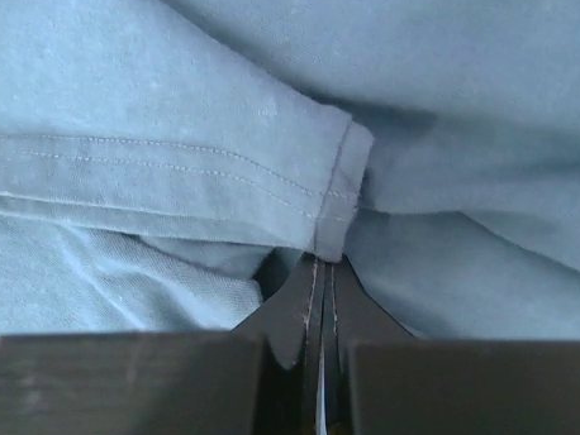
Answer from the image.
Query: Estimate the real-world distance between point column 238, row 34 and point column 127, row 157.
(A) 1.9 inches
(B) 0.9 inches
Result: A
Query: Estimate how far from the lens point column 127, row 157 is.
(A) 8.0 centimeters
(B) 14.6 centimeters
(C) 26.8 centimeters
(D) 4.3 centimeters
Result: B
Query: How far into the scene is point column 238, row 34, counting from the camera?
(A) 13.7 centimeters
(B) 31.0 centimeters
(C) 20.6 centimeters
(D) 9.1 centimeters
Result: A
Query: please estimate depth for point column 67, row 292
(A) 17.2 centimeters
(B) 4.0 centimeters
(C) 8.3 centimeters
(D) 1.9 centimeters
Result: A
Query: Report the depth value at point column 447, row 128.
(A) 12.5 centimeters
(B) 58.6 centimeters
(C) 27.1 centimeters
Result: A
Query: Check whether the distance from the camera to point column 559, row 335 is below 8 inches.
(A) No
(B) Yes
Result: B
